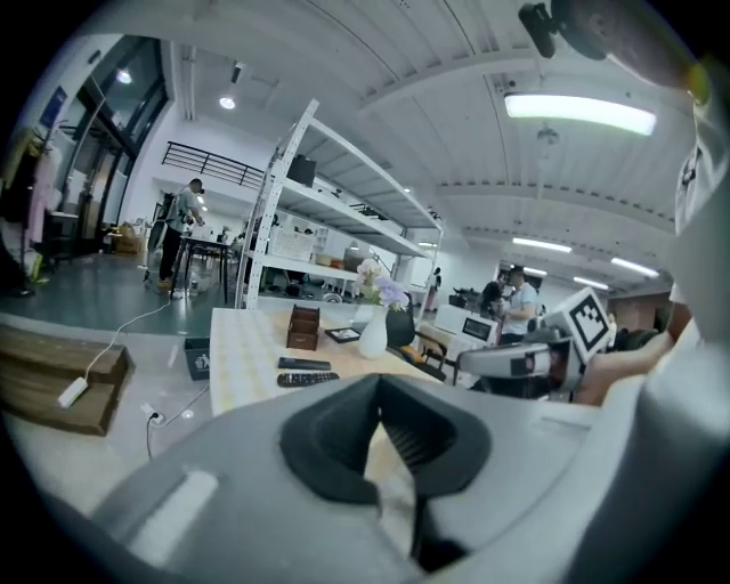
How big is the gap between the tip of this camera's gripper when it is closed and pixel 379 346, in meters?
0.52

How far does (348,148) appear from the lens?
3.086 feet

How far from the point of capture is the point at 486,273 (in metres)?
4.32

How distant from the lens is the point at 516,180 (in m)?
1.82

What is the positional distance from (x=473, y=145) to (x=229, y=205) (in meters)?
6.24

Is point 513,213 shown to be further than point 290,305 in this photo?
Yes

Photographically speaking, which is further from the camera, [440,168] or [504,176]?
[440,168]

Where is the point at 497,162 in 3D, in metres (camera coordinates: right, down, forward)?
(1.637, -1.670, 1.654)

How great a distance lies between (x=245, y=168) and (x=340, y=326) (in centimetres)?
615.6

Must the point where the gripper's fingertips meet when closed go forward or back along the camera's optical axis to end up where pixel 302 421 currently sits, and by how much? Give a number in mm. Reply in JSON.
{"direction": "back", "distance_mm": 60}

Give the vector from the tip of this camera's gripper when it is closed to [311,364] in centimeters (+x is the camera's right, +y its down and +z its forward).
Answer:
(-18.6, 16.5, 35.2)

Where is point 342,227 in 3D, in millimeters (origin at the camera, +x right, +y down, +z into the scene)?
(-300, -613, 1634)

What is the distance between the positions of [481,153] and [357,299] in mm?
3650

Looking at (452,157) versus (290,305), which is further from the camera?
(452,157)

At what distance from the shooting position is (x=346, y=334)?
76.1 centimetres

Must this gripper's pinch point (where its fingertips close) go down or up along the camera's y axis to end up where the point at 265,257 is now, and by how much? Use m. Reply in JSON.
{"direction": "up", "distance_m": 0.217}

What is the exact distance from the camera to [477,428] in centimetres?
4.0

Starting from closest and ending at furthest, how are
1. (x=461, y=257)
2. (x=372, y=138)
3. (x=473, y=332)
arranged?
(x=473, y=332) < (x=372, y=138) < (x=461, y=257)

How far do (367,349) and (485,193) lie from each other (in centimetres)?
292.3

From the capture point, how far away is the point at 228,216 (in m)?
4.17

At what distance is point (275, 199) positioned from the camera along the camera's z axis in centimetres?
74.2

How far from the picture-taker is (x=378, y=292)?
1.820ft

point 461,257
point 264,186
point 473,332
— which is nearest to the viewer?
point 264,186

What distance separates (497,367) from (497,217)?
4.12 metres

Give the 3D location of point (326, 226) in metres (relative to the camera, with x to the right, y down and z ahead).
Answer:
(-0.455, -0.621, 1.608)

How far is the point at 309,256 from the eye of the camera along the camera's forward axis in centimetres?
136.3

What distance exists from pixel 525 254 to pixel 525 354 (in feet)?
18.83
